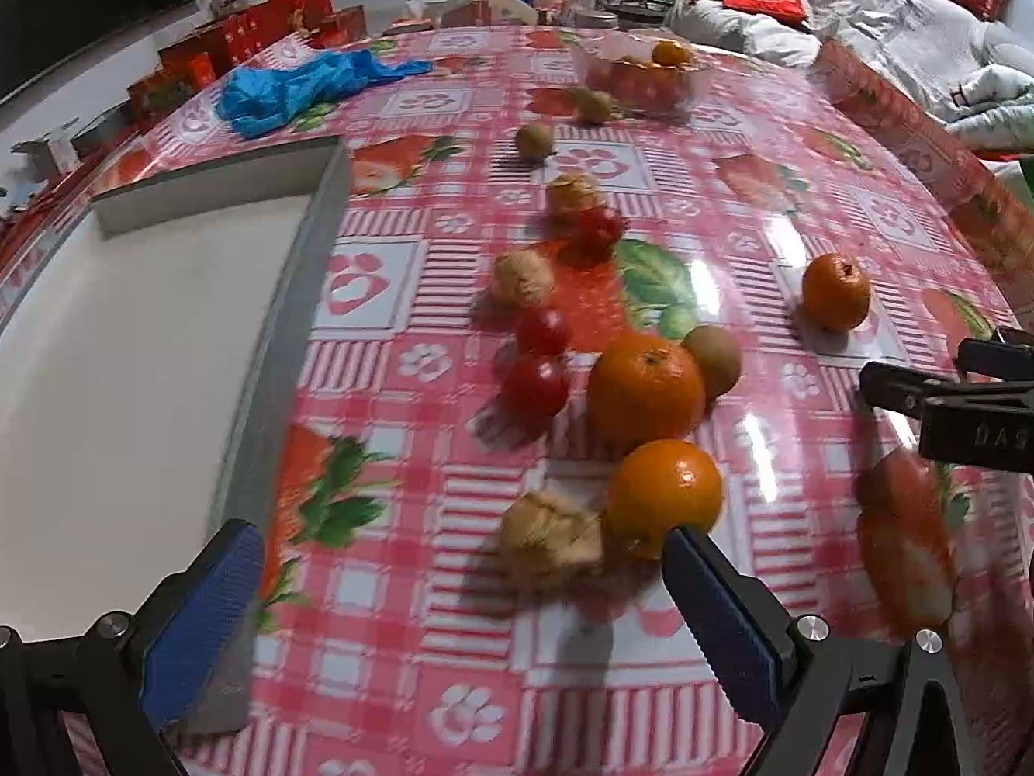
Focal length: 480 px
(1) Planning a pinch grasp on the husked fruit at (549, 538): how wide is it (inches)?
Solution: 1.1 in
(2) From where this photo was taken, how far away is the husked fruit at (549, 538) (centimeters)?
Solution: 11.9 cm
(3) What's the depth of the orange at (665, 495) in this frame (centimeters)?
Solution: 11.5 cm
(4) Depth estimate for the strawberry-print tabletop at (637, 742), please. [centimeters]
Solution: 9.9 cm
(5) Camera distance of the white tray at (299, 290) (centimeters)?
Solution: 18.2 cm
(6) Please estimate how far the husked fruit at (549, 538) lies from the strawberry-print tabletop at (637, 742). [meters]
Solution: 0.067 m
